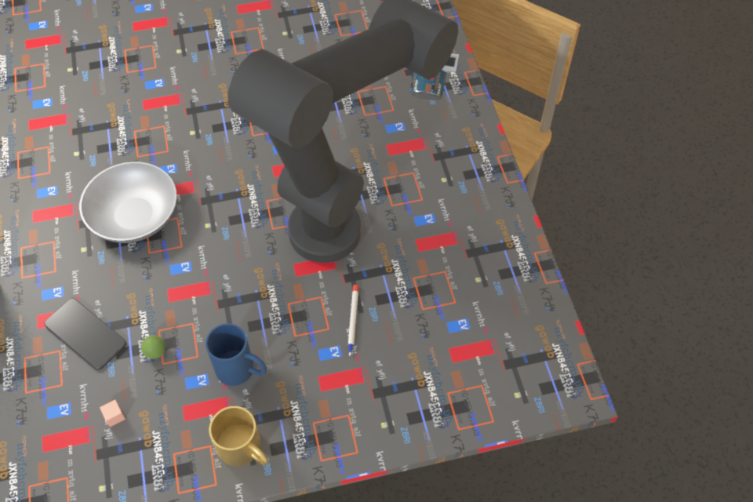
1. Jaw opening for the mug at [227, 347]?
about 0.2 ft
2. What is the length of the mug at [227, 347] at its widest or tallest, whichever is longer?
about 0.4 ft
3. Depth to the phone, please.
about 5.5 ft
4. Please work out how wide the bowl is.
about 0.6 ft
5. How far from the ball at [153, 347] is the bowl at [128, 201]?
about 1.2 ft
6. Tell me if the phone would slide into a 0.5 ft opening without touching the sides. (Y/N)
Y
